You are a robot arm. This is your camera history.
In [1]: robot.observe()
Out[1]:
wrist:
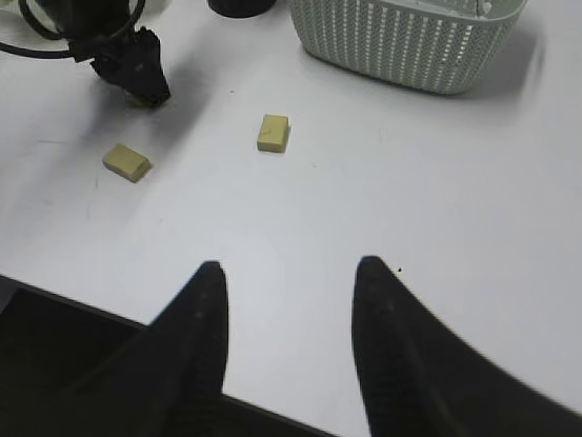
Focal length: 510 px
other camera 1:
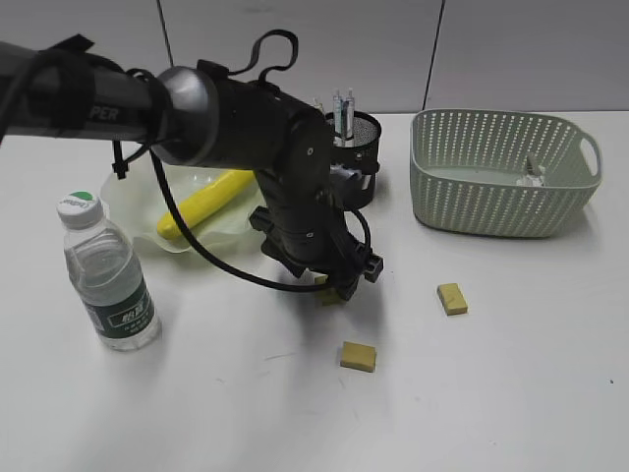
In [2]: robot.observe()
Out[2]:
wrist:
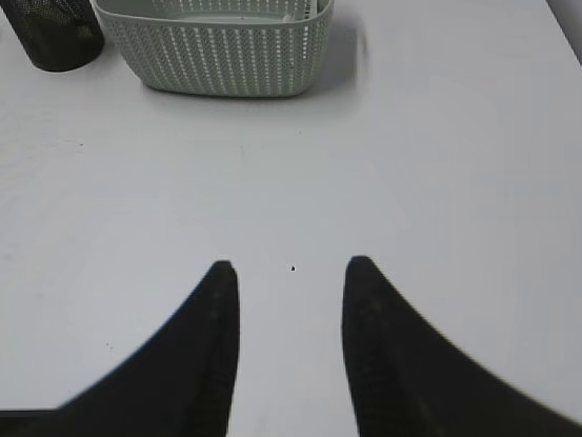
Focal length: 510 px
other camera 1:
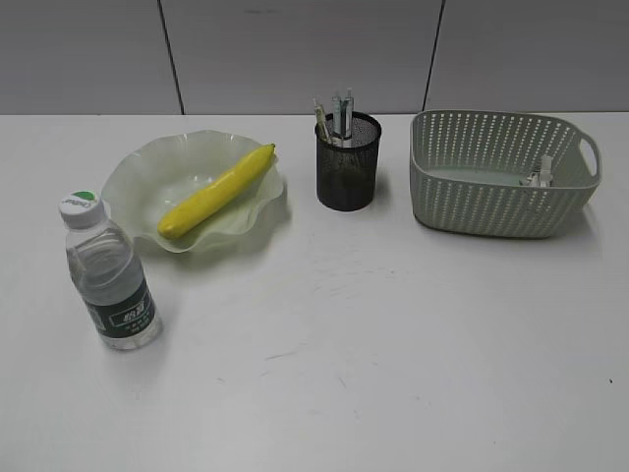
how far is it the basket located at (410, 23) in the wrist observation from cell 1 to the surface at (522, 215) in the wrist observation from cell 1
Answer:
~16.5 centimeters.
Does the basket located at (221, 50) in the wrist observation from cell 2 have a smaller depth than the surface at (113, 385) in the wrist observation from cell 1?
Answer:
No.
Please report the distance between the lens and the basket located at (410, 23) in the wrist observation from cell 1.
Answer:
~38.6 centimeters.
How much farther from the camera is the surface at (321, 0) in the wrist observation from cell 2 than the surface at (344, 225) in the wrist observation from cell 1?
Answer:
11.3 centimeters.
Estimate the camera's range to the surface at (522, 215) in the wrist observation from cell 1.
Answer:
~37.7 centimeters.
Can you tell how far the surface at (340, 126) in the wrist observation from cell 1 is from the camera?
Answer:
~43.3 centimeters.
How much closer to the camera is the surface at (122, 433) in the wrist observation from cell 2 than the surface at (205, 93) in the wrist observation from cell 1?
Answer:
40.1 centimeters.
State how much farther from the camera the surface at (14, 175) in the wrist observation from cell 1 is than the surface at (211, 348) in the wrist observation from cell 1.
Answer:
~32.0 centimeters.
